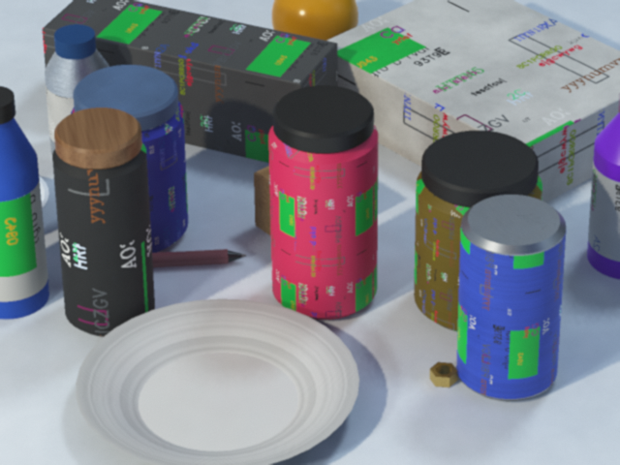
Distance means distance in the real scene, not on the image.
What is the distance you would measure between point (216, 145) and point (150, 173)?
0.528ft

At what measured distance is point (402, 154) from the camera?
1782 millimetres

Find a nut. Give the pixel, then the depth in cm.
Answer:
(443, 374), 155.8 cm

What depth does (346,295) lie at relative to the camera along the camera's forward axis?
1.597m

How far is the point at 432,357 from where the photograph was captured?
1.575 metres

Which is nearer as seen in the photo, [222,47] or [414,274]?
[414,274]

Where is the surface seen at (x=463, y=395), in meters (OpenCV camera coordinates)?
(0.100, 0.106, 1.541)

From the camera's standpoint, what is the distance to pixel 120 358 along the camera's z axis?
155.5 centimetres

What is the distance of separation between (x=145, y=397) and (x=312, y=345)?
0.381 feet

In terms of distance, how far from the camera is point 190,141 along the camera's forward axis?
1.798 meters

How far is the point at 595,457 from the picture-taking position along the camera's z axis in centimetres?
148.7

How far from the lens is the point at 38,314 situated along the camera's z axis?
162.0 cm

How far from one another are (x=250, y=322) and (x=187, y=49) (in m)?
0.273

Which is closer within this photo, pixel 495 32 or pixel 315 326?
pixel 315 326

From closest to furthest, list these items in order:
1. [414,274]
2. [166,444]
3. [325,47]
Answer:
[166,444] → [414,274] → [325,47]

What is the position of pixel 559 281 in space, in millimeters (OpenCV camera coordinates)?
(158, 31, 1499)

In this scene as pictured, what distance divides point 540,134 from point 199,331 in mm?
298

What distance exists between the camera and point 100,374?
1.538 m
